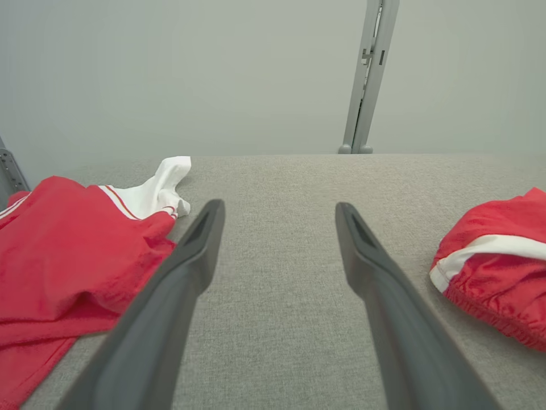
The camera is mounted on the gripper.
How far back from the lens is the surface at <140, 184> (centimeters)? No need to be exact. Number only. 37
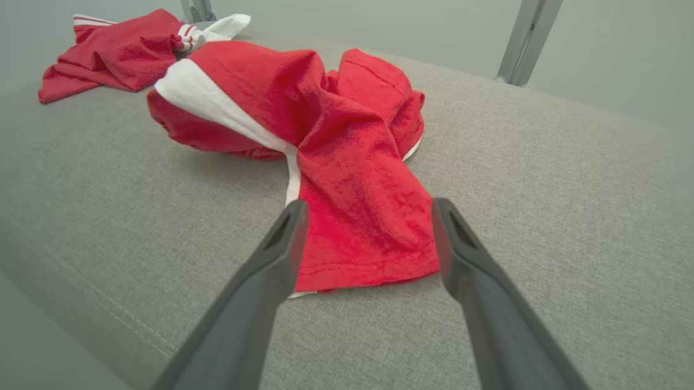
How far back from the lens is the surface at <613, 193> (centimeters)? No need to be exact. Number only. 27
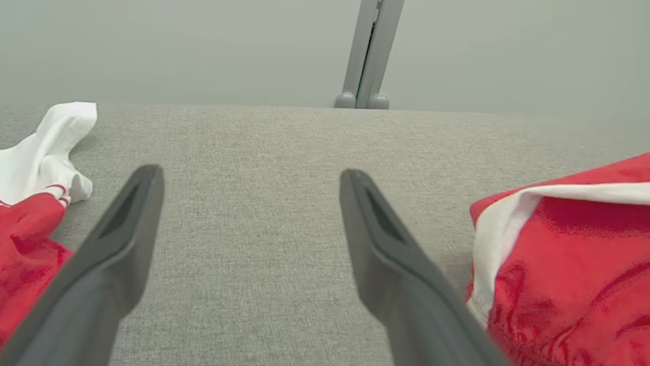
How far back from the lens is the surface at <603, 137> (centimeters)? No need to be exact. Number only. 53
